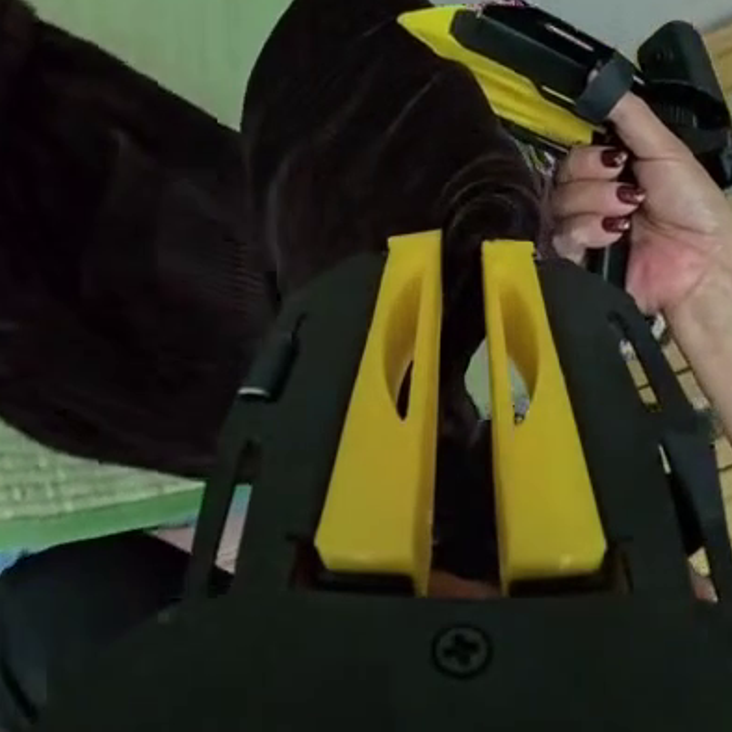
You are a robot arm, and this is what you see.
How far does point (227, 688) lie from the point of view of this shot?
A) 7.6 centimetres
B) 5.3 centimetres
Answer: B
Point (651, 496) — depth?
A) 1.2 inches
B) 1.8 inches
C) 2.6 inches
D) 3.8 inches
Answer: C
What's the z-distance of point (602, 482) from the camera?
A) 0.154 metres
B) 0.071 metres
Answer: B
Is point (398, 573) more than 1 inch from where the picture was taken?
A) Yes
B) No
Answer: A
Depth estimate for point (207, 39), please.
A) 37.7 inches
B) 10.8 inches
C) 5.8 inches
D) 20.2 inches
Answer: D
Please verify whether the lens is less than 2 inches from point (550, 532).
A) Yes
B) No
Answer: B
